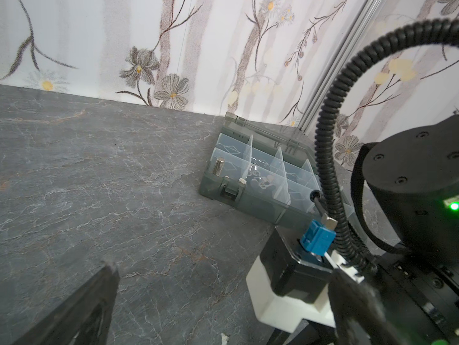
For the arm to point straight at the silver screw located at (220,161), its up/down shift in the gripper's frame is 8.7 centimeters down.
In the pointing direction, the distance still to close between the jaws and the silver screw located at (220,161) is 26.1 centimeters.
